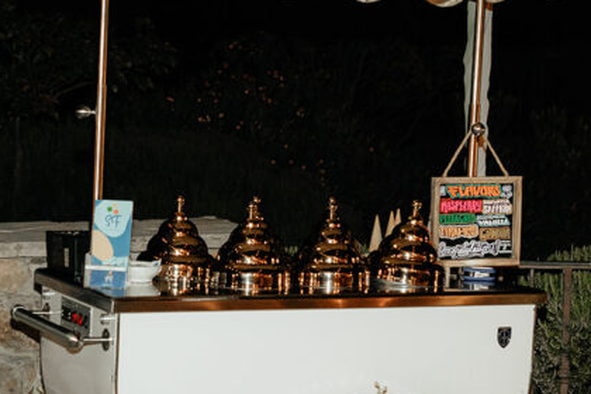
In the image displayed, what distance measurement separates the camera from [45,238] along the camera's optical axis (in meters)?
4.70

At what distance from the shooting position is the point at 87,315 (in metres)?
3.81

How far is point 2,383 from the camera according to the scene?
4776mm

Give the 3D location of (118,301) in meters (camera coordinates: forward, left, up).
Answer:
(3.65, 0.49, -0.29)

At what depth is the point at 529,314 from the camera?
14.0 feet

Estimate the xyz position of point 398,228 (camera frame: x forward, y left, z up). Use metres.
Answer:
(4.31, -0.33, -0.10)

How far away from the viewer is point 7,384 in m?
4.79

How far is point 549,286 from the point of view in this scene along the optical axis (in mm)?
6513

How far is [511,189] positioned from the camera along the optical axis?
4.49m

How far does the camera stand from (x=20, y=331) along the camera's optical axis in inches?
188

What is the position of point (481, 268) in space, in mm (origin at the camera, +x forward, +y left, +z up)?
(4297, -595, -229)

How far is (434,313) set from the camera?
13.4 feet

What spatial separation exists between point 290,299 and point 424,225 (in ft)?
2.09
